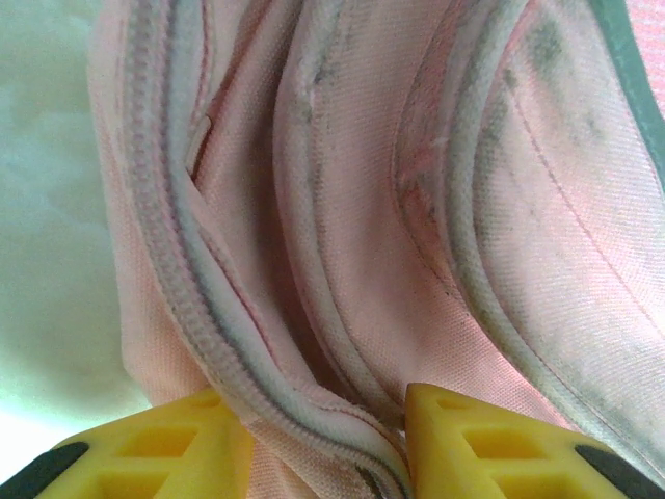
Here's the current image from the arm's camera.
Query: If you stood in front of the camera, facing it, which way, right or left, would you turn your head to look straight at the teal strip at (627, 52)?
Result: Left.
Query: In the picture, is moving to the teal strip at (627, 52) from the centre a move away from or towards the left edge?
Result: Away from.
